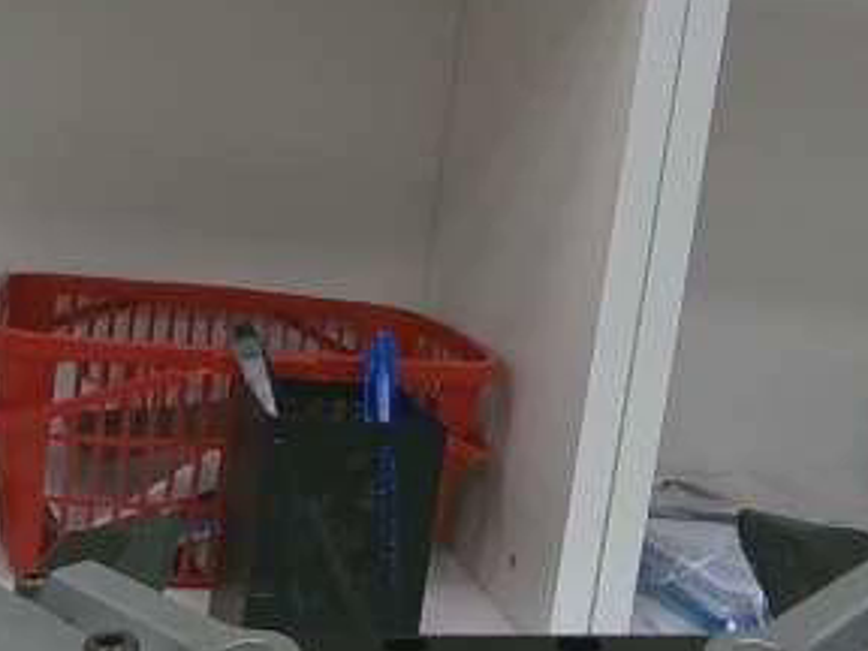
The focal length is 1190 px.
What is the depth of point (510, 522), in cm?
56.3
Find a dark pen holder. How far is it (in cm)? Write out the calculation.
Pixel: (330, 492)
Opposite edges: (225, 497), (431, 525)
Apparent size = sqrt((431 - 225)^2 + (525 - 497)^2) = 208 px
True size: about 8.4 cm
Distance from the camera = focal length * true size / apparent size = 1190 * 8.4 / 208 = 48.1 cm
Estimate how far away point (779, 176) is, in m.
0.79
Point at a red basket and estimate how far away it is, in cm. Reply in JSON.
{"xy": [106, 375], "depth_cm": 50.1}
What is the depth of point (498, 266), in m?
0.61
